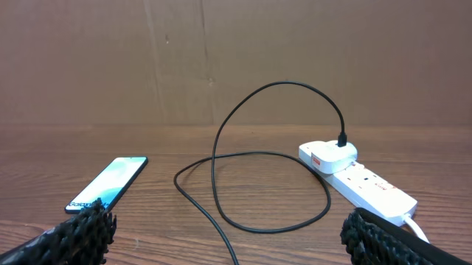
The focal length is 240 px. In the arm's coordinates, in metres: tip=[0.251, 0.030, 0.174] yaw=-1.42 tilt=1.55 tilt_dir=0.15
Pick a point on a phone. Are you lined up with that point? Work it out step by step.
Phone: pixel (107, 188)
Going straight down, the gripper lands: below the image
Offset right in the image: about -0.237 m
Offset up in the image: about 0.260 m
Image right, in the arm's axes = (cos(yaw), sin(yaw)) = (cos(-1.42), sin(-1.42)) = (0.150, -0.989)
Image up, in the arm's axes = (-sin(yaw), cos(yaw)) = (0.989, 0.150)
Move = offset right * image right + offset up * image up = -0.237 * (0.150, -0.989) + 0.260 * (0.989, 0.150) = (0.222, 0.273) m
New position = tip + move = (0.251, 0.030) + (0.222, 0.273) = (0.473, 0.303) m
Length of the move = sqrt(0.222^2 + 0.273^2) = 0.352 m
Lined up (within 0.02 m)? 0.352 >= 0.02, so no
